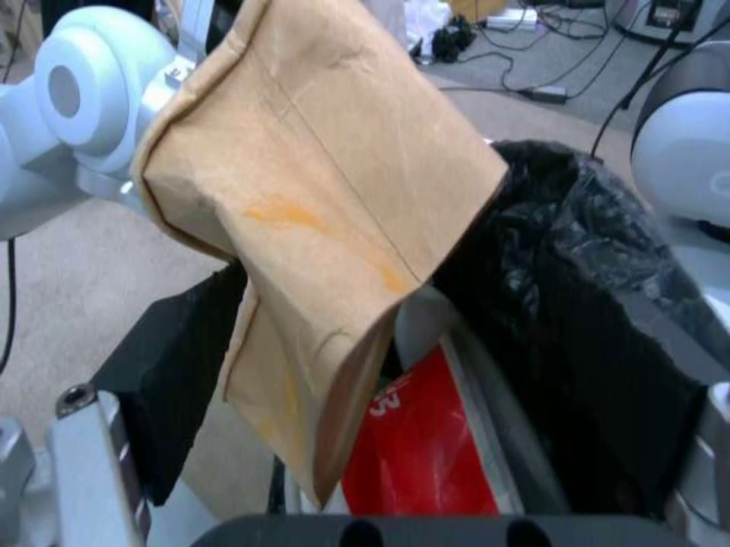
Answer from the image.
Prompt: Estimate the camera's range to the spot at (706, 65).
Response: 23.4 inches from the camera.

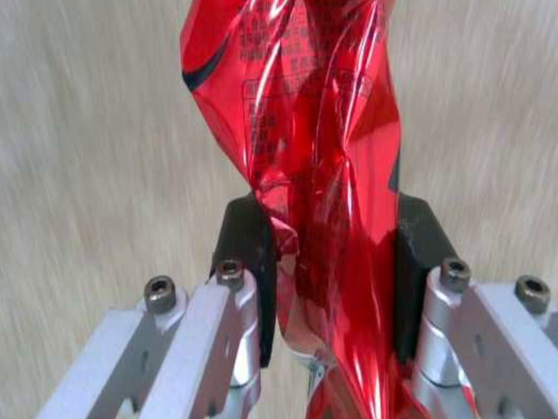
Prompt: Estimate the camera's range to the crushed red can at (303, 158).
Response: 3.9 inches from the camera.

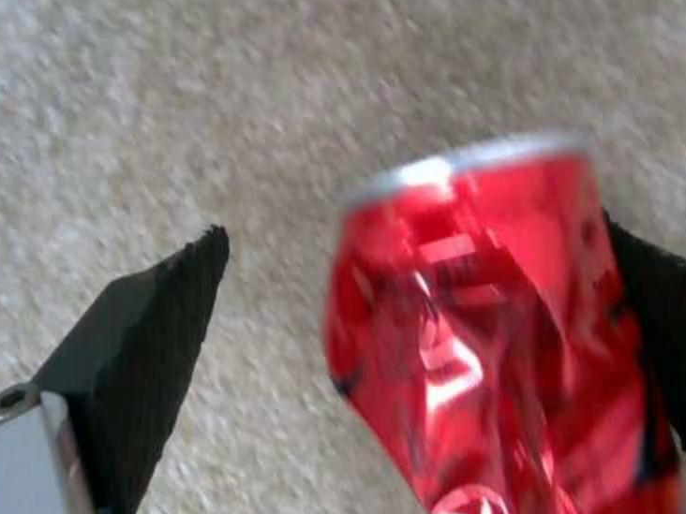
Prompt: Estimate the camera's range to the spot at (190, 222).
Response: 5.6 inches from the camera.

